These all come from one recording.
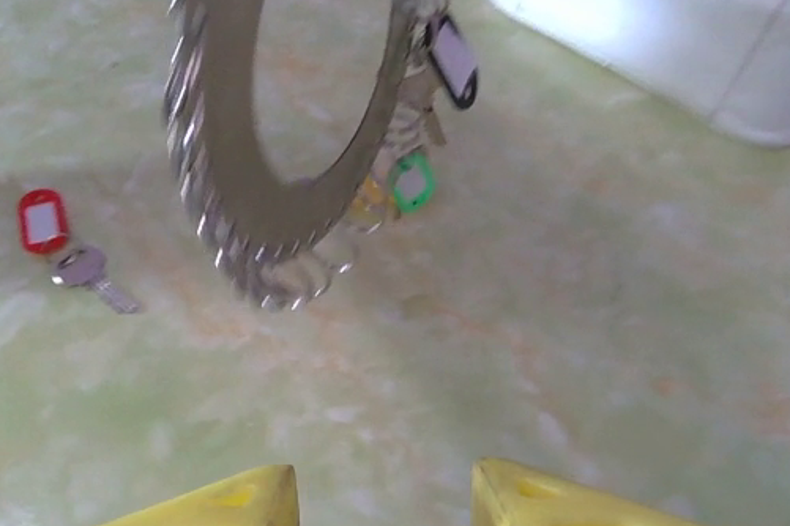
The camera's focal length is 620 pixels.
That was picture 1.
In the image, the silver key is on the left.
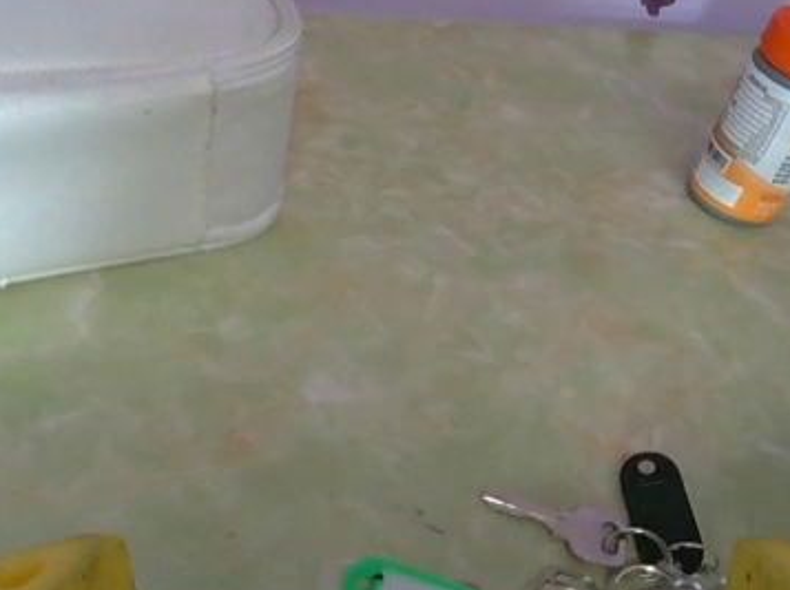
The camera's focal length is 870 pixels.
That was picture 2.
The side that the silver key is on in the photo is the right.
